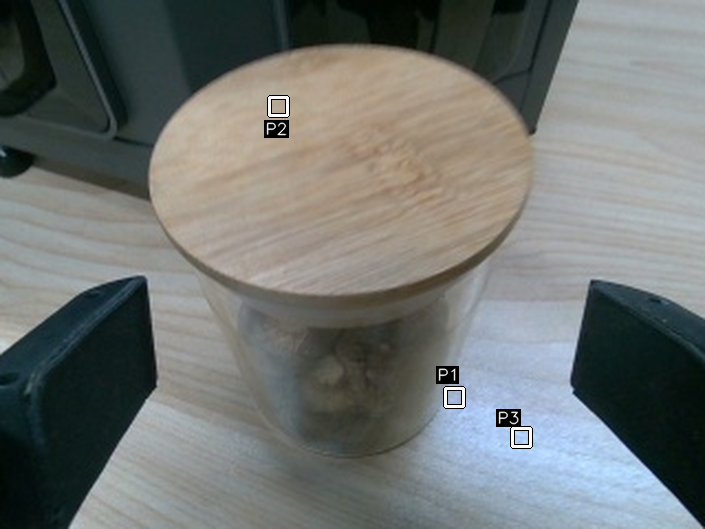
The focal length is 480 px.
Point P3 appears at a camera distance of 14.1 cm.
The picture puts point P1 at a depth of 14.9 cm.
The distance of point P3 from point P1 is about 2.1 cm.
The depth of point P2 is 9.3 cm.
